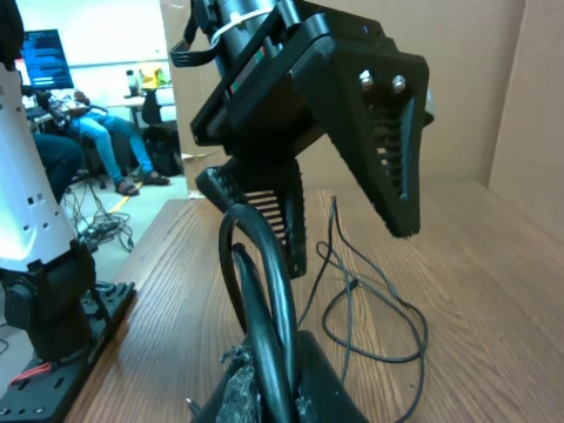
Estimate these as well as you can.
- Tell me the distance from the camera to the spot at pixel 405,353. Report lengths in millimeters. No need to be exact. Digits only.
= 470
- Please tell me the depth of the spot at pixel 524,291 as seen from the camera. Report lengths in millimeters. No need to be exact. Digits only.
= 561
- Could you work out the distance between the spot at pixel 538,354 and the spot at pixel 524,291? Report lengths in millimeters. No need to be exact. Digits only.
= 133
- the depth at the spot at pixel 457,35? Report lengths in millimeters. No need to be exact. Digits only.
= 855
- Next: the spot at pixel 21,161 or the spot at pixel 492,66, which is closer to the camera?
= spot at pixel 21,161
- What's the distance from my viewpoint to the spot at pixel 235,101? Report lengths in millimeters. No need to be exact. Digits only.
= 179
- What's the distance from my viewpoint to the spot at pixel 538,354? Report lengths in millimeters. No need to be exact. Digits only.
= 452
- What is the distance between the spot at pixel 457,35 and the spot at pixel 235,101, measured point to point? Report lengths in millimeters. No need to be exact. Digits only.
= 872
